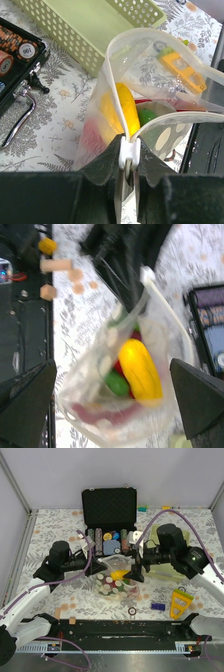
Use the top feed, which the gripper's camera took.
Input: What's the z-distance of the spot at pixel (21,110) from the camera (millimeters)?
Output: 354 millimeters.
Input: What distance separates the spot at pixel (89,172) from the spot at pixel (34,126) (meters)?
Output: 0.293 meters.
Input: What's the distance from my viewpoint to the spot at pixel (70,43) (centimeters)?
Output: 39.1 centimeters.
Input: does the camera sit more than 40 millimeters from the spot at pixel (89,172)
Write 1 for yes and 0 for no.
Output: 1
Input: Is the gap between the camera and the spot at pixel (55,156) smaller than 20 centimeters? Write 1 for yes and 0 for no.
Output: 0
